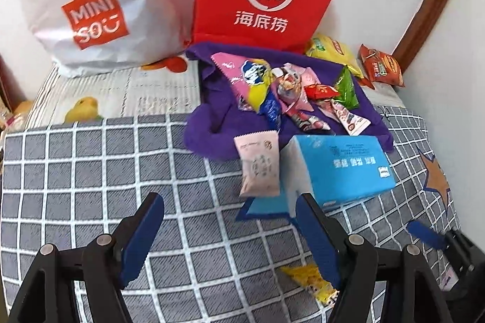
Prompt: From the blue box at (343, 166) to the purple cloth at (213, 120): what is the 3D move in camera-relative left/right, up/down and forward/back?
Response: Left: 6.0 inches / up: 2.1 inches / forward: 1.4 inches.

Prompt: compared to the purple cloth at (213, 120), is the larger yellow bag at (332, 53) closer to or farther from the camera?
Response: Farther.

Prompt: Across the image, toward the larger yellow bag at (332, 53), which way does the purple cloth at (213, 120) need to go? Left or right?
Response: Right.

